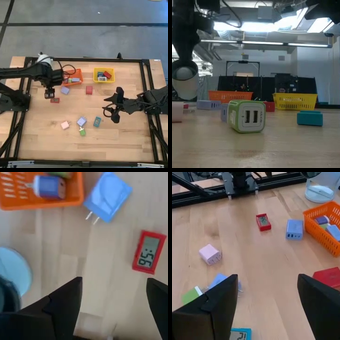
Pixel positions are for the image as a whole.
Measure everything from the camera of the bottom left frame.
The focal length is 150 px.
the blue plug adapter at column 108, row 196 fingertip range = 134mm
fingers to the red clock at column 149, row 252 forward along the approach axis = 118mm
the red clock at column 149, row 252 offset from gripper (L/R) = right: 64mm
